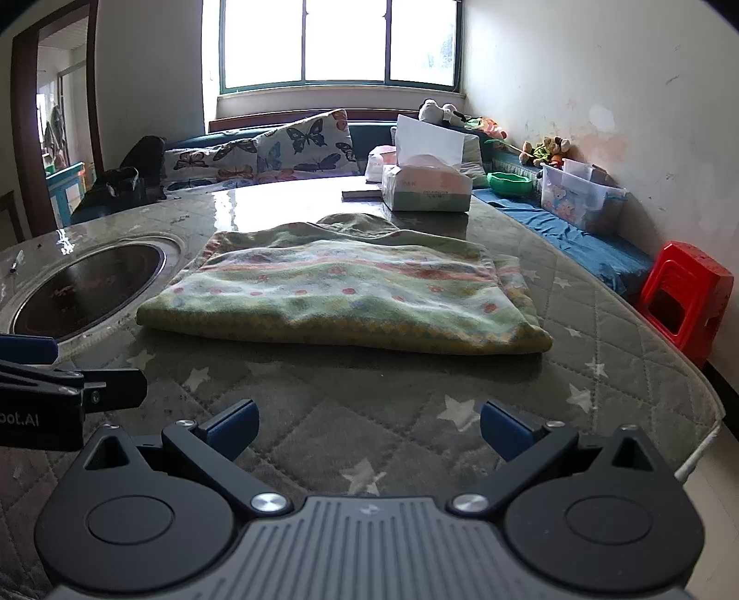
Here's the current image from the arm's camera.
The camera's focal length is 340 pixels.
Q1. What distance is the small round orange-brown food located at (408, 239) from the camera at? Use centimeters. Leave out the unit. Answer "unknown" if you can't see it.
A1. unknown

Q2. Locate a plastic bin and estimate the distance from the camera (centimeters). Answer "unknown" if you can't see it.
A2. (577, 198), 136.5 cm

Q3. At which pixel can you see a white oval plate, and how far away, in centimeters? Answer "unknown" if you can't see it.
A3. unknown

